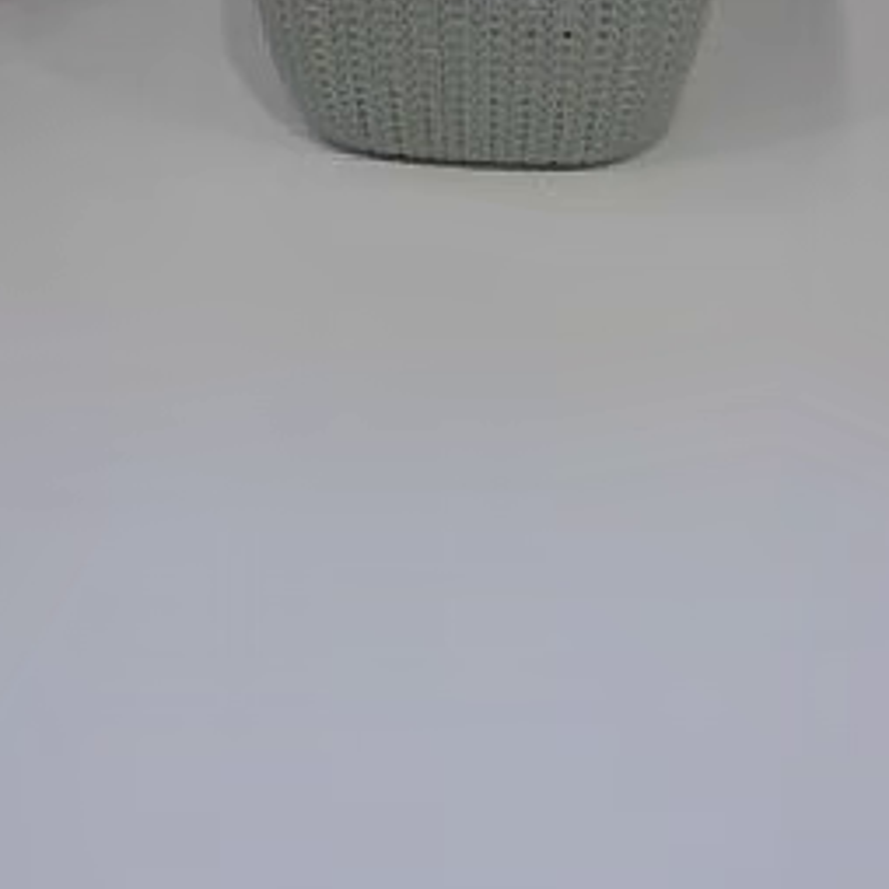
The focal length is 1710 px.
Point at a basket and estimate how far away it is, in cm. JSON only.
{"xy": [411, 54], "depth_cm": 51.2}
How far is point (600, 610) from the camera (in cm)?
43.4
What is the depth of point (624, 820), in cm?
39.4
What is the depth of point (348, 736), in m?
0.406
